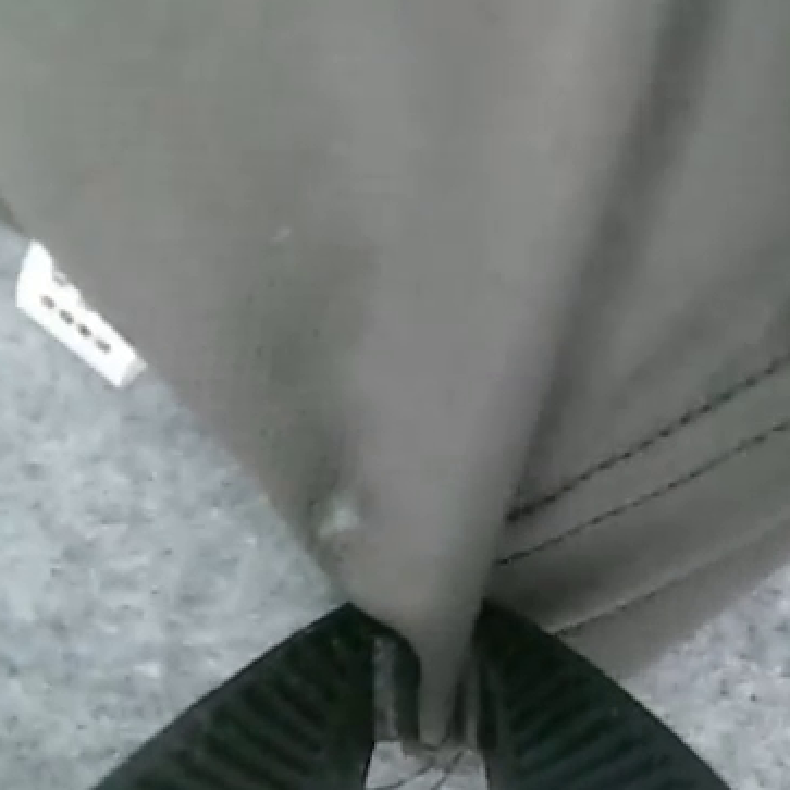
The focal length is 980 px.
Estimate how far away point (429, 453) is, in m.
0.115
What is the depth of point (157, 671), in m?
0.119
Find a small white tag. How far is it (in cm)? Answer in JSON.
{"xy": [48, 297], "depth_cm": 10.2}
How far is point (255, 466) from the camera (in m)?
0.112
